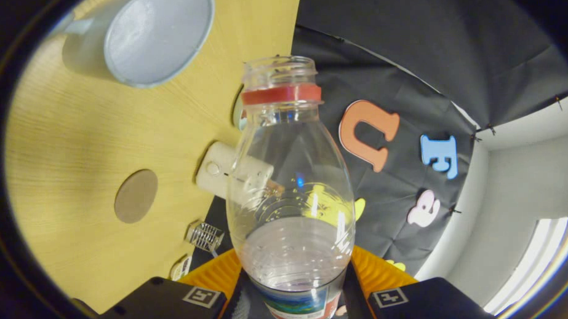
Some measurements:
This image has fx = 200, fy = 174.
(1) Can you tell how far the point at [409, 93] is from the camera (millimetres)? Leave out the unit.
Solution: 891
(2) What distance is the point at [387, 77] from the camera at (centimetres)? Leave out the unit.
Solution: 87.5
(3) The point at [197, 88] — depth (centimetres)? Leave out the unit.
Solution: 38.5
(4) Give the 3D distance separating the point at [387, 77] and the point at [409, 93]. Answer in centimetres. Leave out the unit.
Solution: 16.6
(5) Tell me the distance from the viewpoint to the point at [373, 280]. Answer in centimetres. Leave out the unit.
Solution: 7.9
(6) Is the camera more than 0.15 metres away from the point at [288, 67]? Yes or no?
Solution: no
